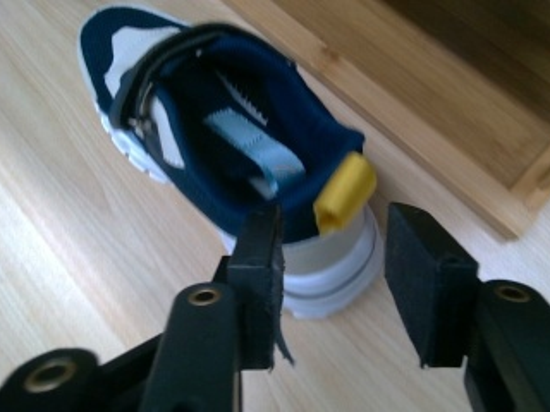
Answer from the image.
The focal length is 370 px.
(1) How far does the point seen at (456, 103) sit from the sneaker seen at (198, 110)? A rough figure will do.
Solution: 17 cm
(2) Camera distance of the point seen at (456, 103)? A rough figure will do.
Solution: 24 cm
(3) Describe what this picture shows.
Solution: A gripper's two black jaws reach toward a navy and white shoe with a yellow tab at its heel, lying on a light wood surface beside a wooden frame or box.
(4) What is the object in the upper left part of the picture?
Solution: It is a dark blue and white shoe.
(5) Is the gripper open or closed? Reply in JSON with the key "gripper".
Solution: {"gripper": "open"}
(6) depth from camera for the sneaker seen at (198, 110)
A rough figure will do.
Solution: 15 cm
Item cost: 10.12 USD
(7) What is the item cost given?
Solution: 10.12 USD
